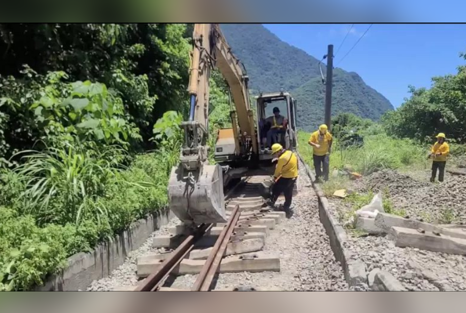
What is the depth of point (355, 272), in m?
3.90
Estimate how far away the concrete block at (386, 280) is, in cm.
352.5
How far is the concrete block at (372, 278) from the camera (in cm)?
372.9
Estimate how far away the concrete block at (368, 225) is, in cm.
510.5
